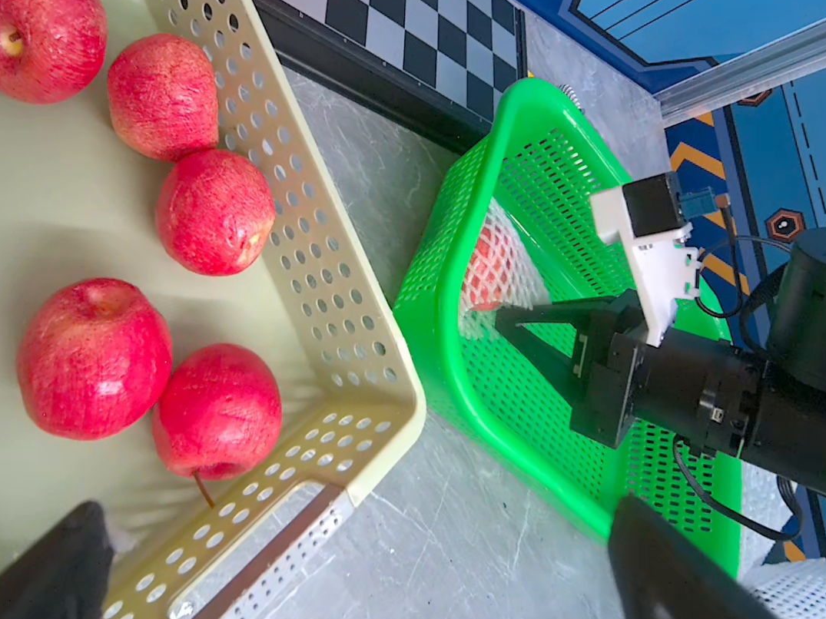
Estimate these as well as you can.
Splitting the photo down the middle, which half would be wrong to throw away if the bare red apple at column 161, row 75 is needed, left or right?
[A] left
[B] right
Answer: [A]
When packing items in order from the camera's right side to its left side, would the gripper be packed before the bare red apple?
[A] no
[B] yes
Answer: [B]
